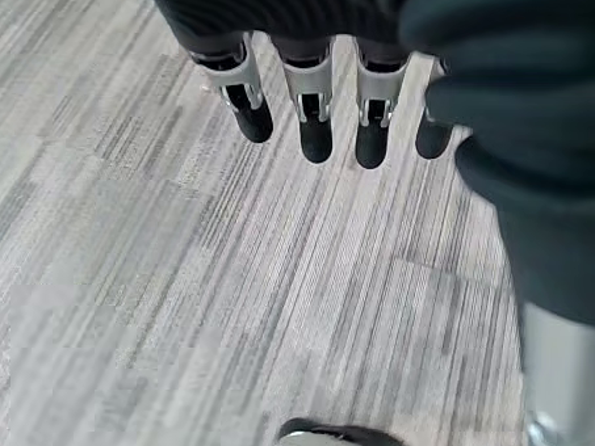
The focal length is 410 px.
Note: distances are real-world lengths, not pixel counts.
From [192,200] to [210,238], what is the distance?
0.071 meters

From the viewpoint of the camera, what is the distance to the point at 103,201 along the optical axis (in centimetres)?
67.5

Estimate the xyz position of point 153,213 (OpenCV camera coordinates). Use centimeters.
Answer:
(-21.9, -1.5, 67.0)

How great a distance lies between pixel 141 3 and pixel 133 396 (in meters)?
0.678

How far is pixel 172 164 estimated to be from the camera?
2.287 ft

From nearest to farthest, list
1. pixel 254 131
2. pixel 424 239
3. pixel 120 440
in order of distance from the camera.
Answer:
pixel 254 131
pixel 120 440
pixel 424 239

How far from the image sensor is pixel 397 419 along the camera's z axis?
1.856 ft

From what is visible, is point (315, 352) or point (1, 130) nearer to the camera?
point (315, 352)

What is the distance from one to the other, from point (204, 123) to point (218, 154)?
0.063 metres

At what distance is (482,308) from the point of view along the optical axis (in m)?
0.619

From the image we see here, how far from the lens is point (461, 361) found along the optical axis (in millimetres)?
591

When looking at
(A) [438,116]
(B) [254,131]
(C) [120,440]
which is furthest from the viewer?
(C) [120,440]

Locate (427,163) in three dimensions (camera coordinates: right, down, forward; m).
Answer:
(0.232, -0.107, 0.708)

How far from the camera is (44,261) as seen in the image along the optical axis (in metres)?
0.644

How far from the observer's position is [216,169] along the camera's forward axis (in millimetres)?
696

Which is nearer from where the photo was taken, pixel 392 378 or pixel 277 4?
pixel 277 4

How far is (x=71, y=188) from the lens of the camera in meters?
0.681

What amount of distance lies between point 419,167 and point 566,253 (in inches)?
26.57

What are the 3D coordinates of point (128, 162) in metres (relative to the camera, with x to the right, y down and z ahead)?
(-0.265, -0.097, 0.697)

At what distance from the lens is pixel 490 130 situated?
2.51 inches

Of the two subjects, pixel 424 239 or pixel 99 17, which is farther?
pixel 99 17

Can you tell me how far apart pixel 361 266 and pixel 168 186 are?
1.087 feet

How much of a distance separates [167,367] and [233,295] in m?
0.127
